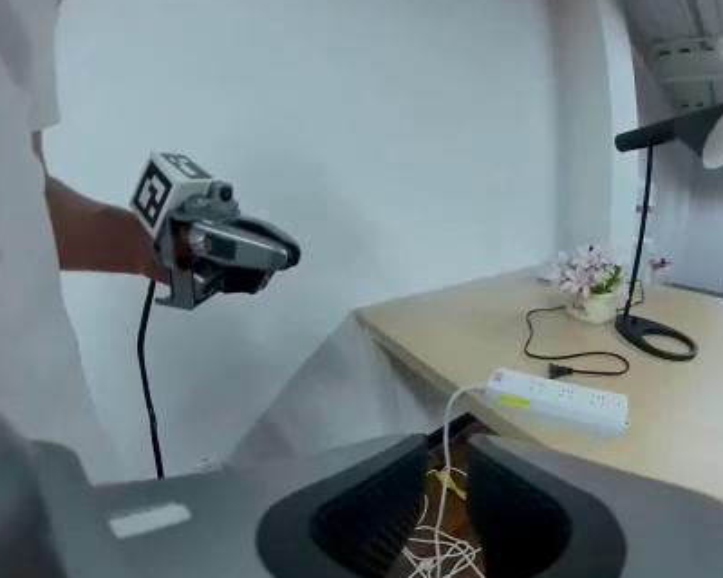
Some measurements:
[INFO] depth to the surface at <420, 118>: 81 centimetres
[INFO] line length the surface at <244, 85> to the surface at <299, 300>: 59 centimetres
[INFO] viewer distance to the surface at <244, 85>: 63 centimetres
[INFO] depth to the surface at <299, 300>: 79 centimetres
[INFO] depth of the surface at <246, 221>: 32 centimetres
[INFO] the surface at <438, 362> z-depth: 48 centimetres
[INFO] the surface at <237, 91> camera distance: 63 centimetres
